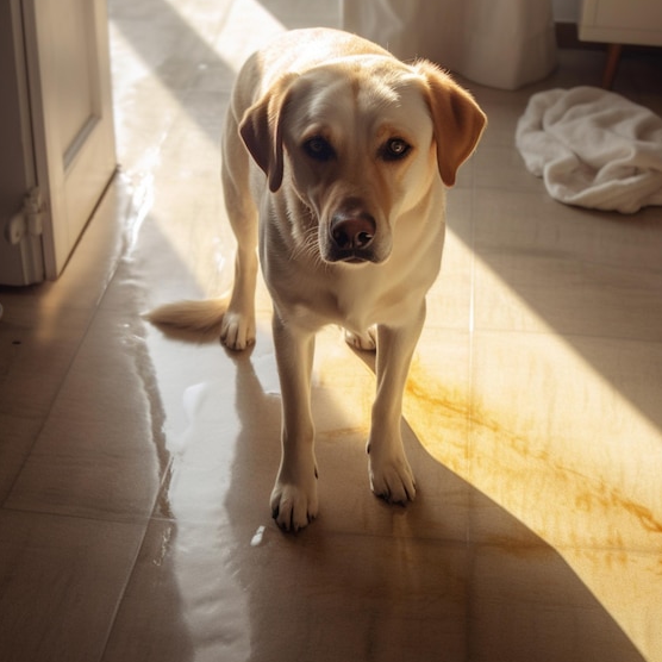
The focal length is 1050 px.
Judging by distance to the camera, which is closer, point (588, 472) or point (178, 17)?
point (588, 472)

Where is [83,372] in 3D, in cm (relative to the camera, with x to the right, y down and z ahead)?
(-52, 9, 222)

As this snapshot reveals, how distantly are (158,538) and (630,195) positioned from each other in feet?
5.22

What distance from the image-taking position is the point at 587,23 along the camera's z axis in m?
3.16

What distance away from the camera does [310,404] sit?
2.04 metres

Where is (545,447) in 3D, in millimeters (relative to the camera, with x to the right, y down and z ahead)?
(420, 227, 2053)

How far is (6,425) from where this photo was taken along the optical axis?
2.07m

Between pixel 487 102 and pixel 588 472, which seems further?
pixel 487 102

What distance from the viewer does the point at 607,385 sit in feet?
7.27

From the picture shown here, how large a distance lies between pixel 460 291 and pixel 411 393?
409 mm

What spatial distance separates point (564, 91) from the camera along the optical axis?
10.5ft

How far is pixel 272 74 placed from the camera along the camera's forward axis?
1828mm

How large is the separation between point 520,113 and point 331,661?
2084mm

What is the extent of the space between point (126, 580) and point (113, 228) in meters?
1.18

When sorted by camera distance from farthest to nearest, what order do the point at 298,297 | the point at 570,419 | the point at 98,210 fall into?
1. the point at 98,210
2. the point at 570,419
3. the point at 298,297

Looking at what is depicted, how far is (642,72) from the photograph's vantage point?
348cm

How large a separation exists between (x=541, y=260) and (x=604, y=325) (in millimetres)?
288

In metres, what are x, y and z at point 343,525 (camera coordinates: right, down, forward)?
(0.02, 0.35, 1.88)

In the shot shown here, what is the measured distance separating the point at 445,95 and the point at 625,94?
6.43 feet

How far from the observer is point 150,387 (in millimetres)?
2188

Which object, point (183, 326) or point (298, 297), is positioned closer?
point (298, 297)

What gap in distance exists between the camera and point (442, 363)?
2264 millimetres

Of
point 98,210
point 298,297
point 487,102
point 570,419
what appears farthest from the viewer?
point 487,102
